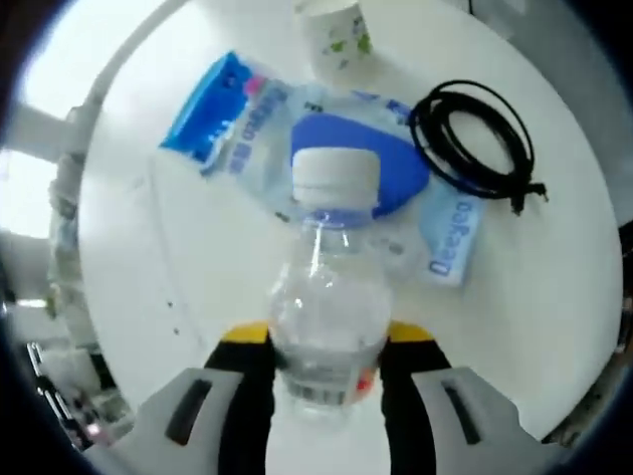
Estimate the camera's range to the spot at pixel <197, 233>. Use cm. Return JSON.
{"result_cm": 19.5}
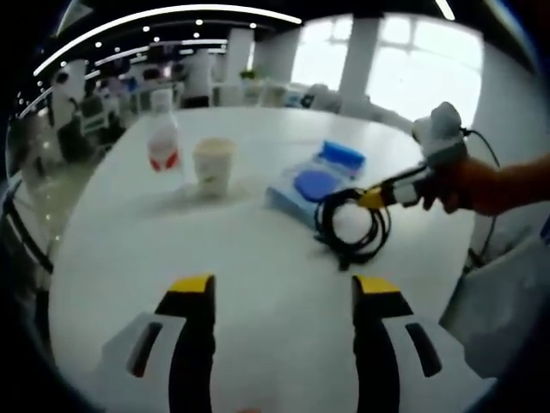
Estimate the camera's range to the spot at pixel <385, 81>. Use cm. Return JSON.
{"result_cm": 192.5}
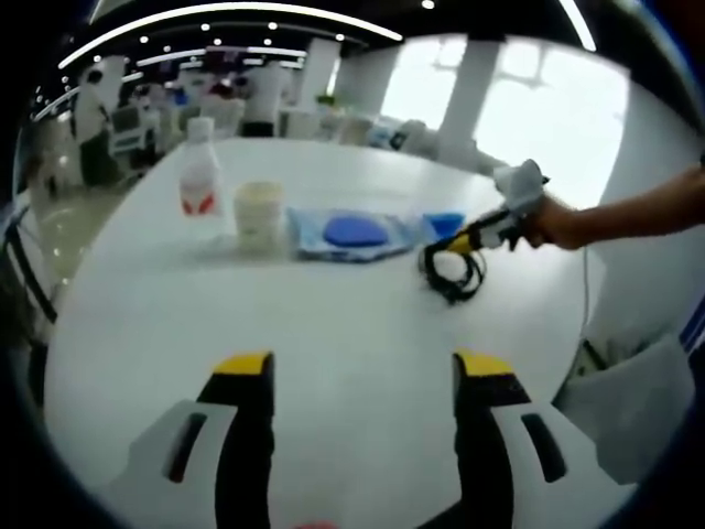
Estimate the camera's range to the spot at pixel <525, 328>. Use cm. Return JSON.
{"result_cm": 30.0}
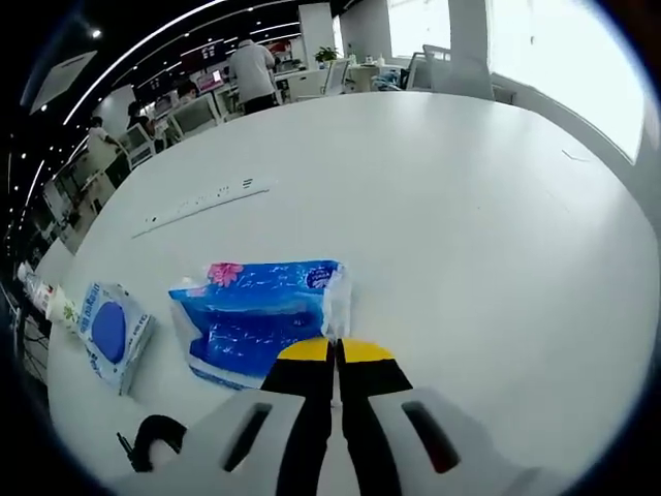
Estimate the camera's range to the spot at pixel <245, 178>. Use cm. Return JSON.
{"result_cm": 31.6}
